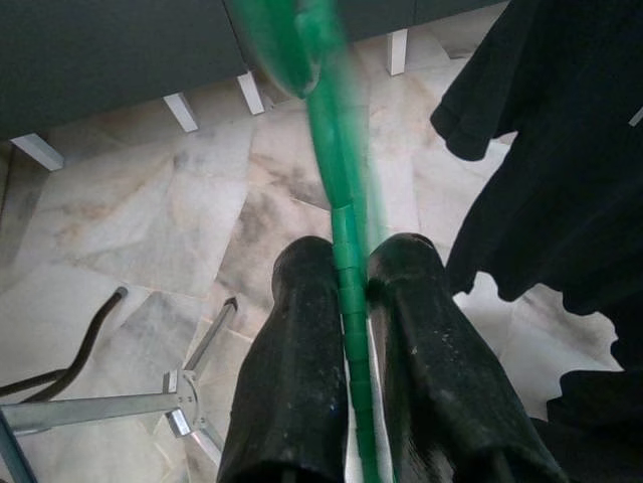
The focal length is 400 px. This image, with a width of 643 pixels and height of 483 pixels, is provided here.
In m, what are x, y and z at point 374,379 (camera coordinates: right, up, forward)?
(0.012, -0.030, 0.089)

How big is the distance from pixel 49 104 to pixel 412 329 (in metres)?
1.049

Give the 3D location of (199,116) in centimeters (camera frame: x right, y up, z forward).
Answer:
(-34.2, 35.7, 113.2)

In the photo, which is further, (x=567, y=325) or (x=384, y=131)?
(x=384, y=131)

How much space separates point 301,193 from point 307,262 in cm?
92.5

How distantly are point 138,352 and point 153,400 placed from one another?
1.492 ft

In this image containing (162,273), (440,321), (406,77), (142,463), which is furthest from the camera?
(406,77)

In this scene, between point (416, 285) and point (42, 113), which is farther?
point (42, 113)

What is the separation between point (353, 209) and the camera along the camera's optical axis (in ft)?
0.290

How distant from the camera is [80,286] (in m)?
0.970

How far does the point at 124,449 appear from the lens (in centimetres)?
79.7

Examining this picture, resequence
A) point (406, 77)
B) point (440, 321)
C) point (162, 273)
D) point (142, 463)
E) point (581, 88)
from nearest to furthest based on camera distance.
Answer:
point (440, 321)
point (581, 88)
point (142, 463)
point (162, 273)
point (406, 77)

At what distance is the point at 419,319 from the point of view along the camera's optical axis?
0.066 m

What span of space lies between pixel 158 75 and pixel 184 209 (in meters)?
0.316

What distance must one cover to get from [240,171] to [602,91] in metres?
0.865

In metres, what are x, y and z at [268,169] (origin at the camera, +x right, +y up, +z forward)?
(-0.135, 0.190, 1.041)

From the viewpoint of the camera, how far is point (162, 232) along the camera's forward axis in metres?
1.004

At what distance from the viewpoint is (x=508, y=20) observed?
0.307 meters

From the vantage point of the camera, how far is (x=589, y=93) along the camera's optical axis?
301mm

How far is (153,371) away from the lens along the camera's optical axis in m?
0.863

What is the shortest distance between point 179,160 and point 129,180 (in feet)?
0.473

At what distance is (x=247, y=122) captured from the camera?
1.108 meters

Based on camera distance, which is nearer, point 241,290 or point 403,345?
point 403,345
